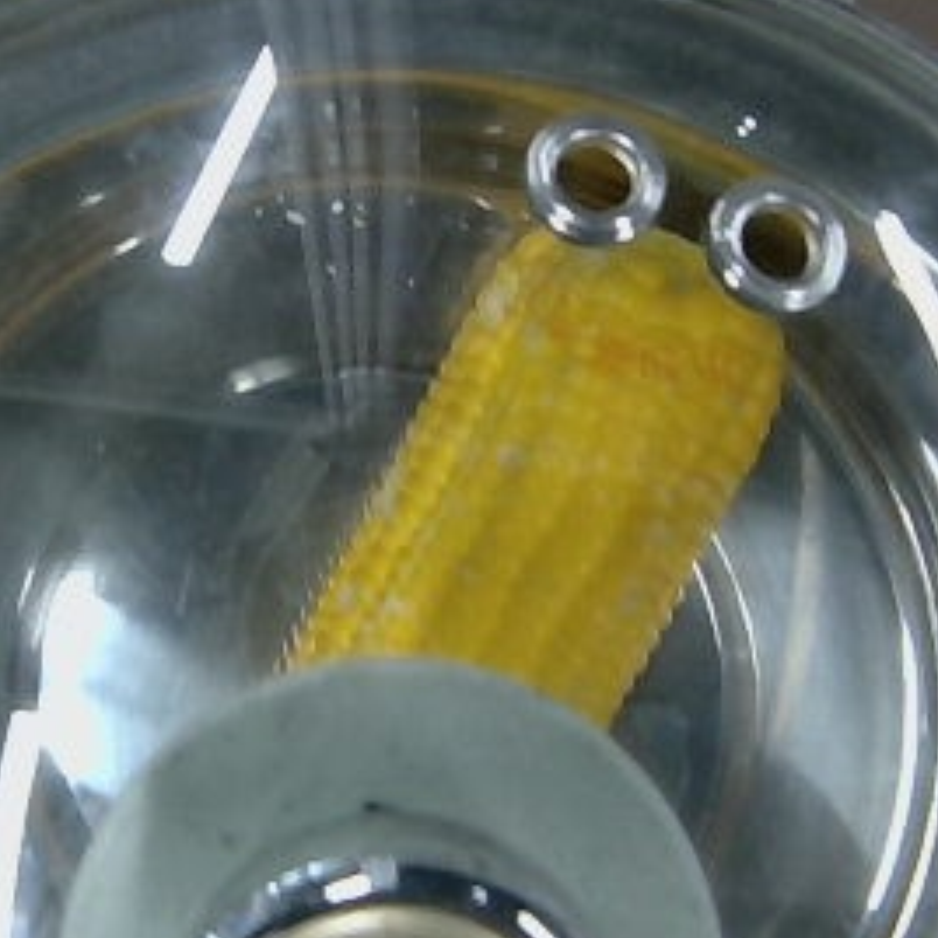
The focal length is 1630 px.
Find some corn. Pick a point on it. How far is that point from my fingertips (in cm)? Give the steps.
Where the fingertips would meet: at (455, 936), depth ≈ 16.0 cm
Corn: at (589, 428), depth ≈ 23.6 cm
Forward = object depth - fingertip depth = 23.6 - 16.0 = 7.6 cm
Right of the fingertips ≈ 2.5 cm
Down from the fingertips ≈ -4.6 cm
Straight-line distance = √(forward² + right² + down²) = √(7.6² + 2.5² + (-4.6)²) = 9.2 cm
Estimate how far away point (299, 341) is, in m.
0.291
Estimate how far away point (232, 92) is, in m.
0.216
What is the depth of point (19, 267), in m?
0.247
